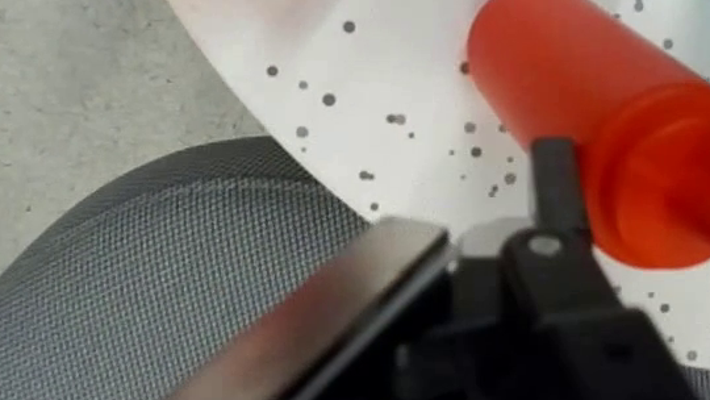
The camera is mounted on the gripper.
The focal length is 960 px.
pixel of the red squeeze bottle ... (584, 66)
farther from lens, the spot at pixel (672, 288) or the spot at pixel (424, 344) ... spot at pixel (672, 288)
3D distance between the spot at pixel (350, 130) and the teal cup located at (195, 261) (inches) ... Not in frame.
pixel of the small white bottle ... No small white bottle visible.
pixel of the speckled white counter ... (410, 66)
